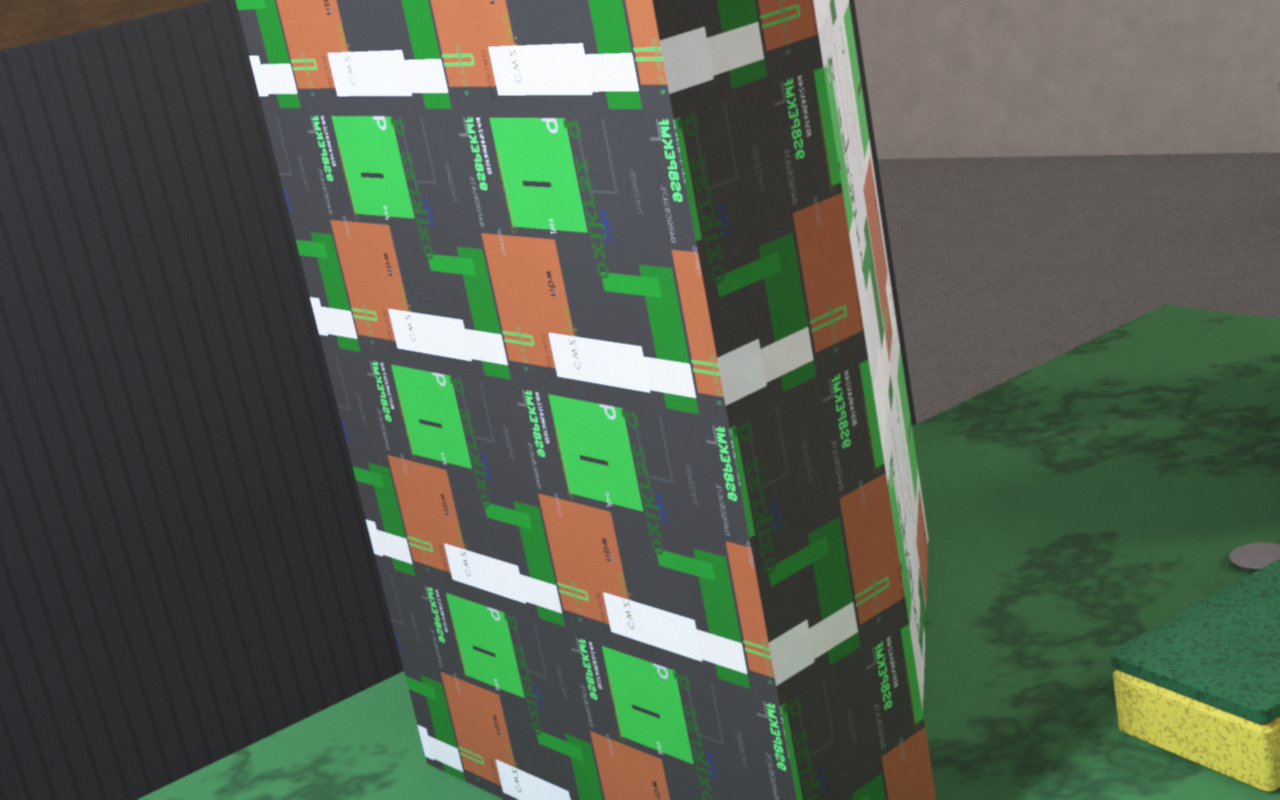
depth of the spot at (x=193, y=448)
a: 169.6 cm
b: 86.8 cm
b
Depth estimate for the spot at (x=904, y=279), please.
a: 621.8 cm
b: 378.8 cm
b
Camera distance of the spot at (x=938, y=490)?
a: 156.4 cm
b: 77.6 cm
b
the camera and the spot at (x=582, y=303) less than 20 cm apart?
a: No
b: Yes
a
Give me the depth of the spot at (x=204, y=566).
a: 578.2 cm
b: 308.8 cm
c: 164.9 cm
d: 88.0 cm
d
